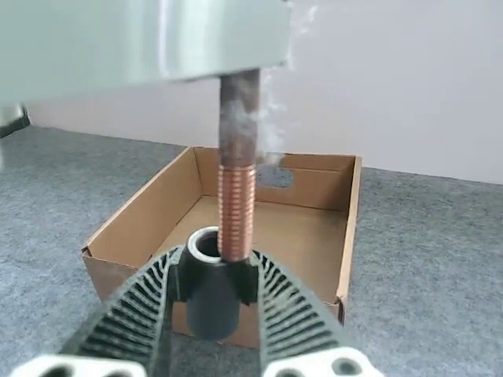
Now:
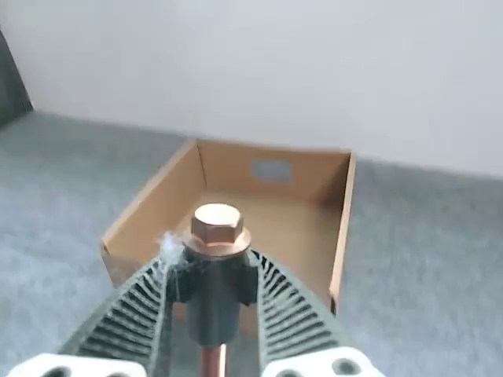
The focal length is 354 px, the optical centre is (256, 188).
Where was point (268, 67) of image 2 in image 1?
[268, 75]
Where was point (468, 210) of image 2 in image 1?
[480, 217]
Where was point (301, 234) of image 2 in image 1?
[303, 241]
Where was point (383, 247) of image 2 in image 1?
[392, 253]
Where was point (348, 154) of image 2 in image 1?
[352, 156]
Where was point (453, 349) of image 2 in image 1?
[476, 360]
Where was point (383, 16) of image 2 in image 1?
[384, 21]
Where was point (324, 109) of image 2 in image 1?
[325, 117]
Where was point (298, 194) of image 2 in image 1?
[299, 201]
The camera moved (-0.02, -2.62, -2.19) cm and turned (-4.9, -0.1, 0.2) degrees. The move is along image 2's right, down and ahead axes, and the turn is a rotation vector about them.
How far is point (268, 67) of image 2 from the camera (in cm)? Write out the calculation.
Match in image 1: (268, 75)
Lens distortion: small
Without the rotation = (268, 75) rotated by (4.9, 0.1, -0.2) degrees = (269, 41)
Shift in y = 41 - 67 = -26 px
Pixels from centre = 41 - 188 = -147 px
Depth = (focal length * move down - pixels from centre * move ahead) / shift = (354 * (-2.62) - (-147) * (-2.19)) / (-26) = (-927.48 - 321.93) / (-26) = -1249.41 / (-26) = 48.1 cm
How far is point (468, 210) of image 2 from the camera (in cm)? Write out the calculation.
Match in image 1: (480, 217)
Lens distortion: small
Without the rotation = (480, 217) rotated by (4.9, 0.1, -0.2) degrees = (480, 186)
Shift in y = 186 - 210 = -24 px
Pixels from centre = 186 - 188 = -2 px
Depth = (focal length * move down - pixels from centre * move ahead) / shift = (354 * (-2.62) - (-2) * (-2.19)) / (-24) = (-927.48 - 4.38) / (-24) = -931.86 / (-24) = 38.8 cm
